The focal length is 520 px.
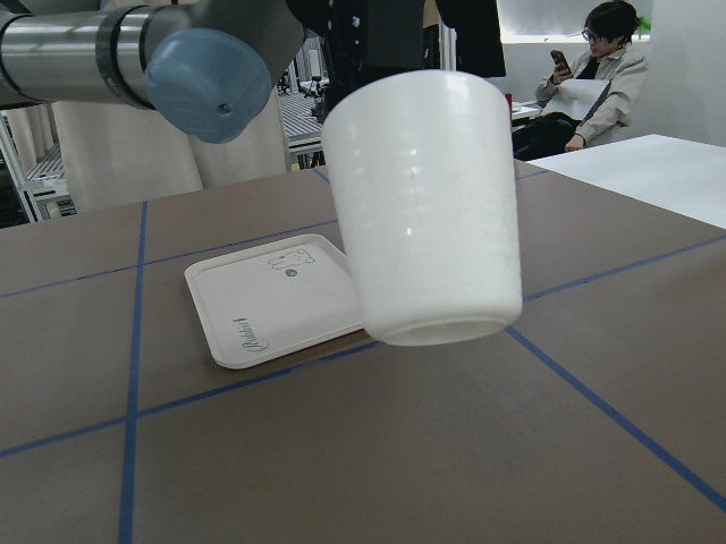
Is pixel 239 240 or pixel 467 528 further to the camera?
pixel 239 240

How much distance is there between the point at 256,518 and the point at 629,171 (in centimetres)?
125.6

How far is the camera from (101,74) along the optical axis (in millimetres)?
413

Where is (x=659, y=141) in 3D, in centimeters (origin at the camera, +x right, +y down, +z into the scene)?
(86.4, -37.9, 153.2)

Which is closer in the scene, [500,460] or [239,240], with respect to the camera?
[500,460]

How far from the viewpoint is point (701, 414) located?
434mm

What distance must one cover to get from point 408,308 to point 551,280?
0.513 metres

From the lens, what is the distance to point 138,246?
3.090 feet

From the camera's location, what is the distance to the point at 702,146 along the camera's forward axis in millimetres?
1440

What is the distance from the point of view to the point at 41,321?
717 millimetres

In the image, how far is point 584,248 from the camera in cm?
73.3

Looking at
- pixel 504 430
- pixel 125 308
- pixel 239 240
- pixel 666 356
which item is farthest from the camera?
pixel 239 240

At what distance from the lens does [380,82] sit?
0.682 feet

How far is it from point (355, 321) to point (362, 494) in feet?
0.816

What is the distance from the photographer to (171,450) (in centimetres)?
46.5

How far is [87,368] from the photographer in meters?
0.599

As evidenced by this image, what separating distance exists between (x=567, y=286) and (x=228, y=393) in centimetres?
41.8

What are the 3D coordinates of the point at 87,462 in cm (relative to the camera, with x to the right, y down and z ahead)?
(-24.4, 17.0, 46.2)

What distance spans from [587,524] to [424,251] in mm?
270

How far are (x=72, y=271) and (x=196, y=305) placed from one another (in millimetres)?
327

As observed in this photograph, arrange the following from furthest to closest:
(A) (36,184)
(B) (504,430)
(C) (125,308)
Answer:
(A) (36,184) → (C) (125,308) → (B) (504,430)

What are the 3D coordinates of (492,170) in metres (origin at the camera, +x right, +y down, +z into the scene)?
(0.052, -0.040, 0.212)
